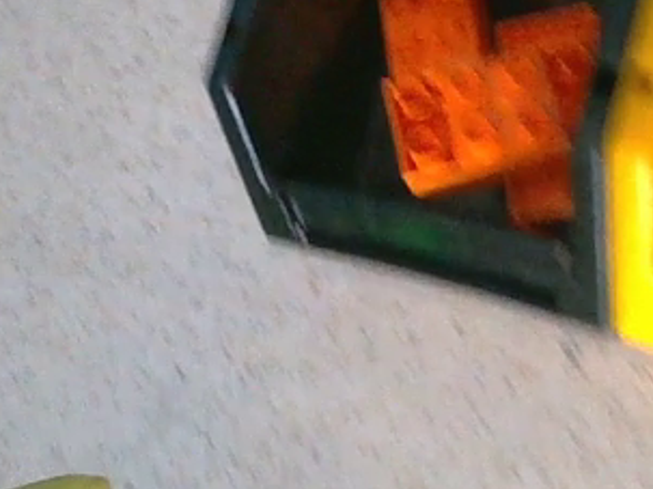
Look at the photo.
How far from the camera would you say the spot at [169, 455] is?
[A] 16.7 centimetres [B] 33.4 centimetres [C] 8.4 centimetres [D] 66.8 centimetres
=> B
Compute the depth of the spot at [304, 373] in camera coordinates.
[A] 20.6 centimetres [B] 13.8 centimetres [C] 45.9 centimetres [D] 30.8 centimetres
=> D
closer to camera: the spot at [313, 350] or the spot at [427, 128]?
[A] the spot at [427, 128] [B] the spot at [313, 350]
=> A
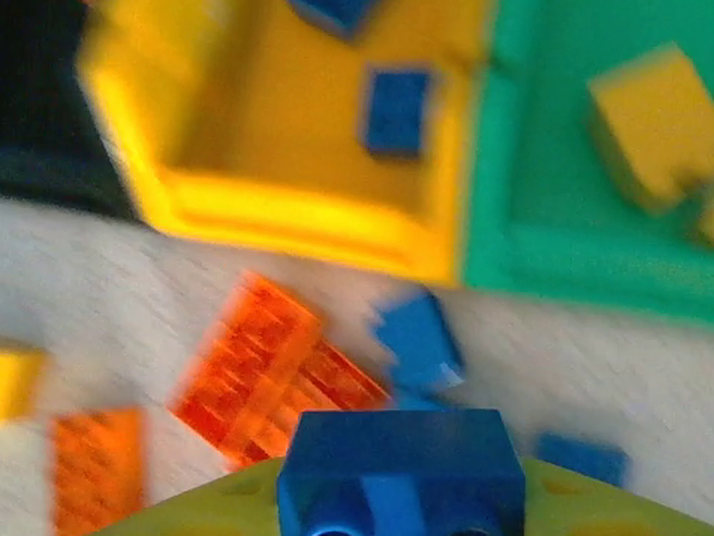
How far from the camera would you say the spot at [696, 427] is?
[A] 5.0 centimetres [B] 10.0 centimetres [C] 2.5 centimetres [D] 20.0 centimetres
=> D
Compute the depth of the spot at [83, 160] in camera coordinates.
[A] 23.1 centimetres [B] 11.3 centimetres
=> A
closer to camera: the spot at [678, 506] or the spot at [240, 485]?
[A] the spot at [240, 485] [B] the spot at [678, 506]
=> A
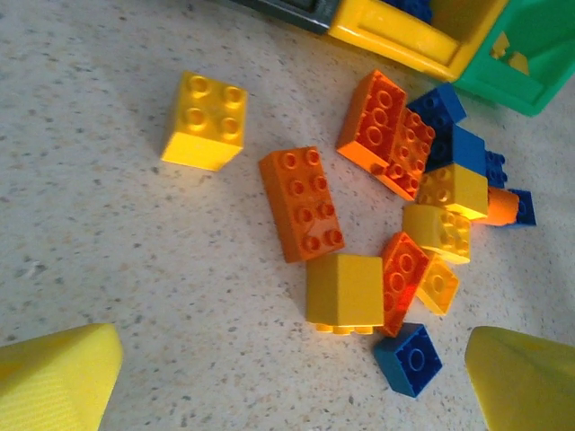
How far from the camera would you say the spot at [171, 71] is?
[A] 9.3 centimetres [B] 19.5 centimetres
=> B
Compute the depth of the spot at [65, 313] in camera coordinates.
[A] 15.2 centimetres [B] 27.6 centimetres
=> A
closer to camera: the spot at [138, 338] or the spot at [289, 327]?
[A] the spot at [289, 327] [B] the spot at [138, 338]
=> B
